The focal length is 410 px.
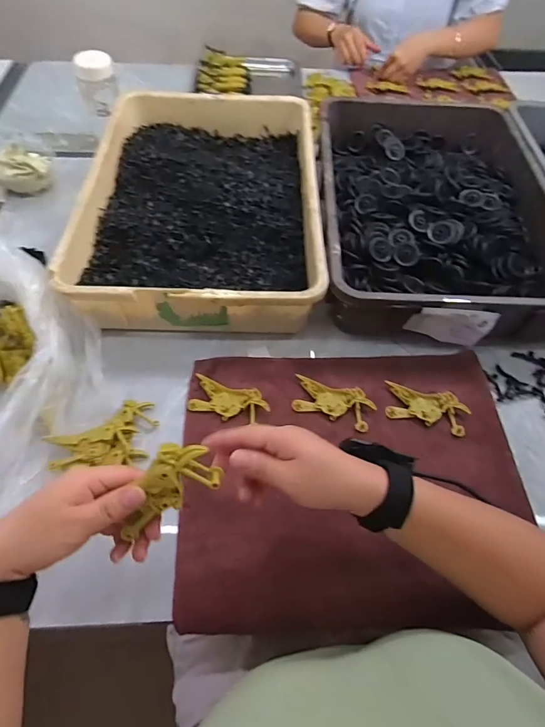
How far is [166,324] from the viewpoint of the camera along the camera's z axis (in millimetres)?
584

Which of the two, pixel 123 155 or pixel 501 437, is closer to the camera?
pixel 501 437

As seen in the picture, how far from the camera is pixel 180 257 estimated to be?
646 millimetres

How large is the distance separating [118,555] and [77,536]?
0.168 feet

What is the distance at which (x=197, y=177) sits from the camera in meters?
0.674

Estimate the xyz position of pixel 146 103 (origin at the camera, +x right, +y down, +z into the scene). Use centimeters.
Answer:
(-23.9, -49.2, 78.2)

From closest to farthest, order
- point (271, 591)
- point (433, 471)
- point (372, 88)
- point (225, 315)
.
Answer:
point (271, 591) → point (433, 471) → point (225, 315) → point (372, 88)

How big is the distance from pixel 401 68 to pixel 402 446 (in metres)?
0.927

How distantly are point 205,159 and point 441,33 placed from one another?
0.700 metres

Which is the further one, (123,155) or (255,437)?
(123,155)

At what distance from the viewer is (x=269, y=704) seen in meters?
0.318

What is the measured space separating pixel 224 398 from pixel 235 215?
313 mm

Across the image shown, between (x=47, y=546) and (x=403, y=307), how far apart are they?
0.454 m

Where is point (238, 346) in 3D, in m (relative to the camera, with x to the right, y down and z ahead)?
(-0.049, -0.024, 0.588)

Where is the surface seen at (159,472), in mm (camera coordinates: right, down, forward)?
(-88, 85, 320)

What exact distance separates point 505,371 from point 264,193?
0.461m

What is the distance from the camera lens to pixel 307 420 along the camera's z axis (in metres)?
0.528

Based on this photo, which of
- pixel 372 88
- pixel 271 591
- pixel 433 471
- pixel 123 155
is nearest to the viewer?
pixel 271 591

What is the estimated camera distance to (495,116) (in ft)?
2.756

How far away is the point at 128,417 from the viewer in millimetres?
508

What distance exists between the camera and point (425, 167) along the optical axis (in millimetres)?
810

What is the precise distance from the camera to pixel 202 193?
664 millimetres

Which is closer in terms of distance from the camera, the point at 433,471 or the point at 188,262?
the point at 433,471
